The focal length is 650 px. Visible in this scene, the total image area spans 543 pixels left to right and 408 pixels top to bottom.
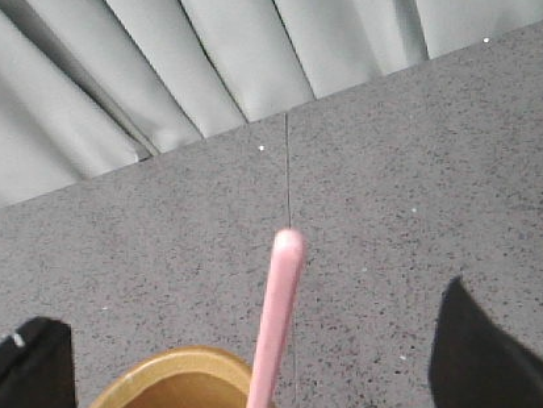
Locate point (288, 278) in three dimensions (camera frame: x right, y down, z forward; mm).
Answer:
(4, 18, 158)

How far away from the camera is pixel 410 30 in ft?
1.926

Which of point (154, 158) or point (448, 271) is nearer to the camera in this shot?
point (448, 271)

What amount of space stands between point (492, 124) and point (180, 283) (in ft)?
0.864

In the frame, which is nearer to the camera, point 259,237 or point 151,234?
point 259,237

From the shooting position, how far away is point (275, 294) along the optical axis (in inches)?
6.43

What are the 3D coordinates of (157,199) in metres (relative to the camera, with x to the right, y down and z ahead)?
(-0.106, -0.004, 0.595)

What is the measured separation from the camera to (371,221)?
46.6cm

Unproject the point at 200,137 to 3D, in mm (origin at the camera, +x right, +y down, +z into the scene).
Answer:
(-72, -67, 647)

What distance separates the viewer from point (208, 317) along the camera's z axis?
454 millimetres

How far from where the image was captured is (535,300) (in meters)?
0.370

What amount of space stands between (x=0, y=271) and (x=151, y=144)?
19.0 cm

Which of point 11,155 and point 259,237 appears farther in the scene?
point 11,155

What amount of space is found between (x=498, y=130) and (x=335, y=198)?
12.8 centimetres

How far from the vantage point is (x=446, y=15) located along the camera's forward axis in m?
0.568

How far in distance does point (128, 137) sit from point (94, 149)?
0.157 feet

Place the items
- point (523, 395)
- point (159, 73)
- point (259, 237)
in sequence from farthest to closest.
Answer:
1. point (159, 73)
2. point (259, 237)
3. point (523, 395)

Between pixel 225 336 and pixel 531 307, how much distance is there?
188 mm

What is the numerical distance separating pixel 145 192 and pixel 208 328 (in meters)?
0.205

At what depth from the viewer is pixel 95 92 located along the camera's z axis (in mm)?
608

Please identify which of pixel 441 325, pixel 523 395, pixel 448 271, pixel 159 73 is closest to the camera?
pixel 523 395

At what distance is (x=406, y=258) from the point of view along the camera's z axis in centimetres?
42.8

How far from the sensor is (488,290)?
0.386 m
